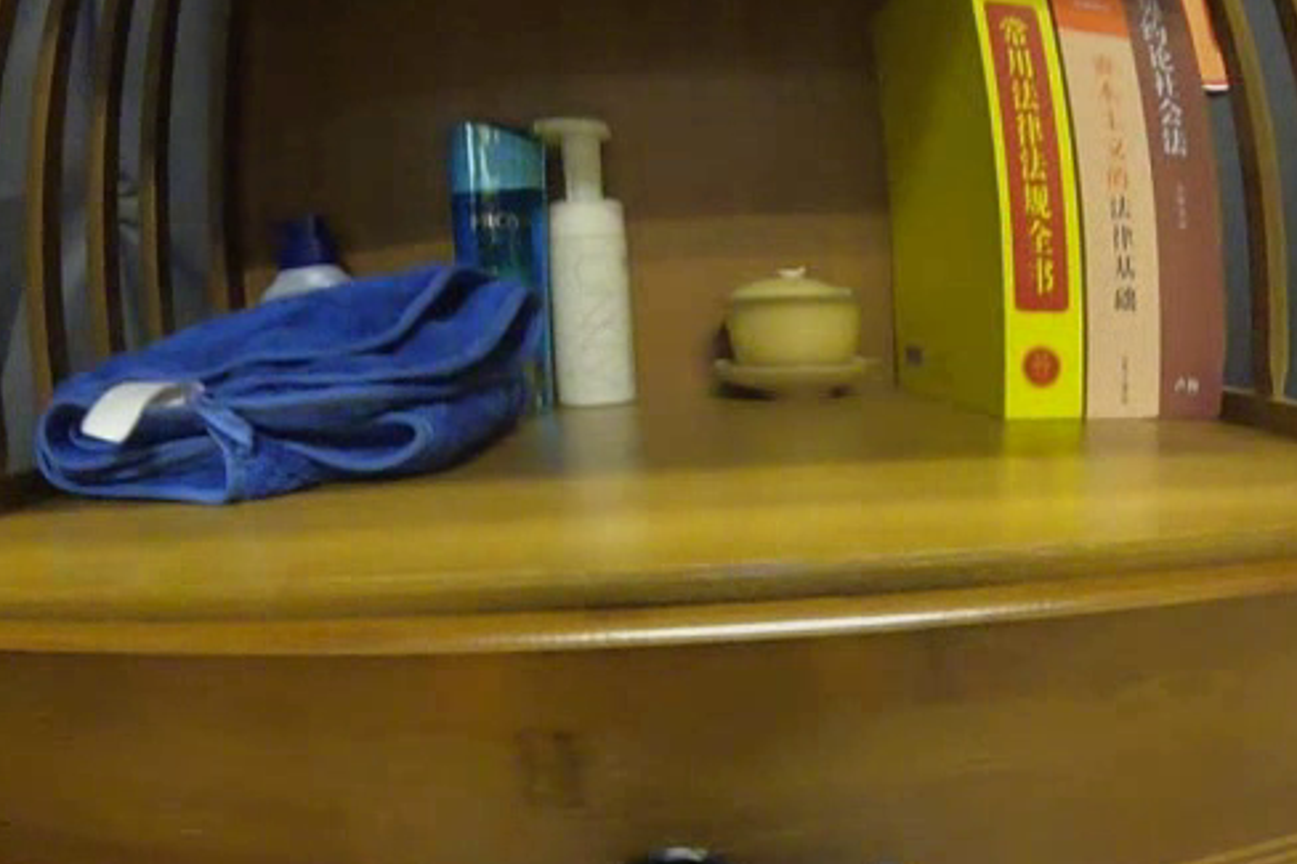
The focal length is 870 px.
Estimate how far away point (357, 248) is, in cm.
50.6
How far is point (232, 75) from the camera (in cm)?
43.8
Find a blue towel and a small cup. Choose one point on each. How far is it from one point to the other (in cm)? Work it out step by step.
Blue towel: pixel (346, 384), depth: about 26.6 cm
Small cup: pixel (796, 317), depth: about 41.5 cm
Difference in the image plane: about 18.2 cm
Depth difference = 41.5 - 26.6 = 14.9 cm
Total distance = sqrt(difference in the image plane^2 + depth difference^2) = sqrt(18.2^2 + 14.9^2) = 23.5 cm
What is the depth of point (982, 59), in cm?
30.2
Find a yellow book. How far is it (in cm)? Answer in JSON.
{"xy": [960, 25], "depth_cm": 31.2}
